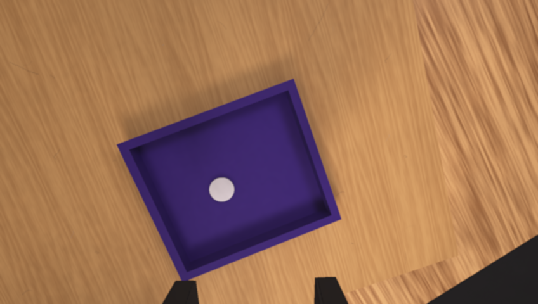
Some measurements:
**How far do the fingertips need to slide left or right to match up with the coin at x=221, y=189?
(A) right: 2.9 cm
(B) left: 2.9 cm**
B

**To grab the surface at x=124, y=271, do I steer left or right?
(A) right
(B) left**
B

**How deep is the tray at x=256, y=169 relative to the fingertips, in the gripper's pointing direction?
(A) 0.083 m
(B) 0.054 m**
A

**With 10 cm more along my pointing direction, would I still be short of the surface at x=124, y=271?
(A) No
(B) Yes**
A

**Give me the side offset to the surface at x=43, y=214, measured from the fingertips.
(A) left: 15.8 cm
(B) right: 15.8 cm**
A

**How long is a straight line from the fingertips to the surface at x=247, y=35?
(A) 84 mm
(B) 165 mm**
B

